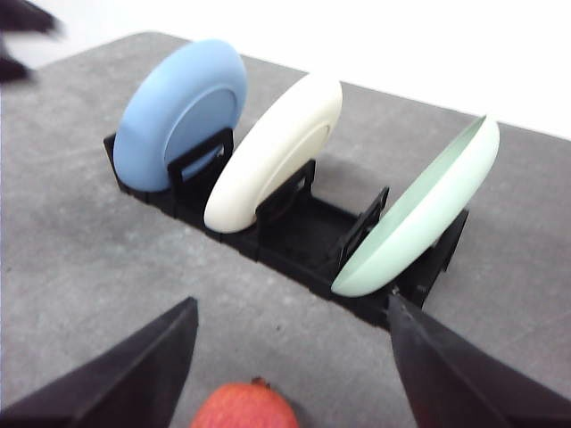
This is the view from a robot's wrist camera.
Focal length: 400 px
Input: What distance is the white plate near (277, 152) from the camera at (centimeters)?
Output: 33.7cm.
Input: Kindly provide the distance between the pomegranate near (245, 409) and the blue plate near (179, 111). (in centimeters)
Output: 27.9cm.
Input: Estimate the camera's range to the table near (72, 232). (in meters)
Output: 0.473m.
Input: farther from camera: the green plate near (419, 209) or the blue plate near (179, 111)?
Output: The blue plate.
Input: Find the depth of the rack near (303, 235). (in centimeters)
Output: 46.5cm.
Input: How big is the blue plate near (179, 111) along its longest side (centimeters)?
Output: 18.1cm.
